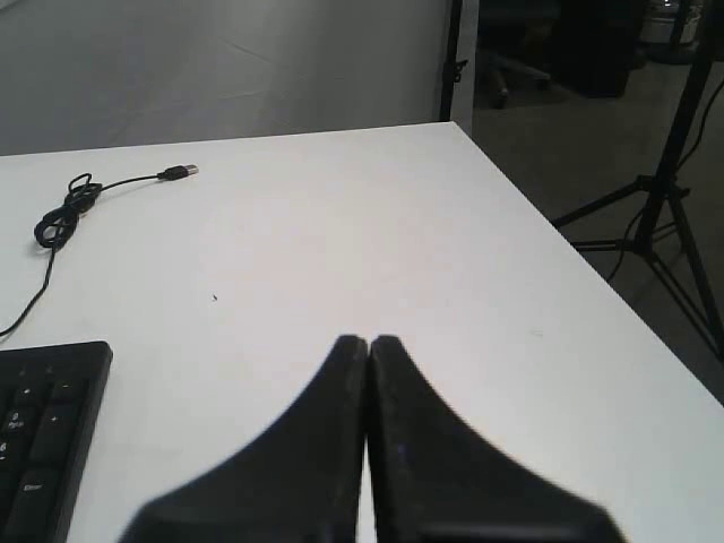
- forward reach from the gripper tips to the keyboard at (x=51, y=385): 5.7 inches
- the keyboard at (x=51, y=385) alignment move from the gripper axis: left by 6.2 inches and down by 3.6 inches
